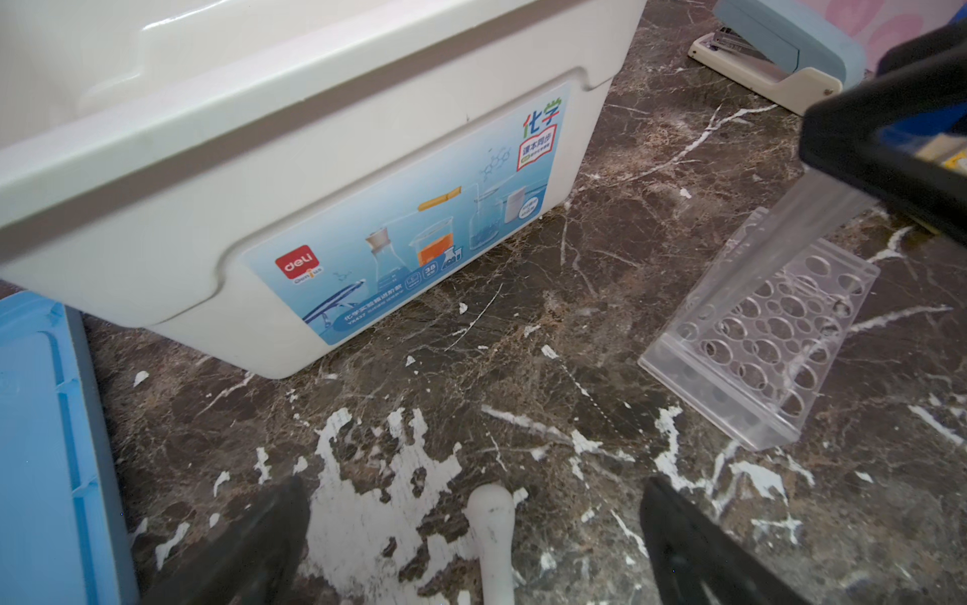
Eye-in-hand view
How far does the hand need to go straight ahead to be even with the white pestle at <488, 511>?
about 4.6 centimeters
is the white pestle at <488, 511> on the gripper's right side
yes
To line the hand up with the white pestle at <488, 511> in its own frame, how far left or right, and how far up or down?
1.0 centimeters to the right, then 7.6 centimeters down
